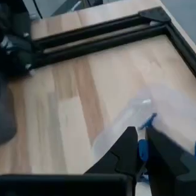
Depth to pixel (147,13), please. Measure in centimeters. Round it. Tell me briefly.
The depth is 49 centimetres.

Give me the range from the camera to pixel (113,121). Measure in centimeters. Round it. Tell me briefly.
35 centimetres or so.

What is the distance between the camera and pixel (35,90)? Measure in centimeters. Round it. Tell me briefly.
43 centimetres.

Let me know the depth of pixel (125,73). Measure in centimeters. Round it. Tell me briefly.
Its depth is about 41 centimetres.

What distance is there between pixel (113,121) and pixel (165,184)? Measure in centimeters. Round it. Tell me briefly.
Straight line: 29 centimetres.

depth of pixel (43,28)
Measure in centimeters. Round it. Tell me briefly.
The depth is 54 centimetres.

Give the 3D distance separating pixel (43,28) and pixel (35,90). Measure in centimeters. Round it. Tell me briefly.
Just about 20 centimetres.

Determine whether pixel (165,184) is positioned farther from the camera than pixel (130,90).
no

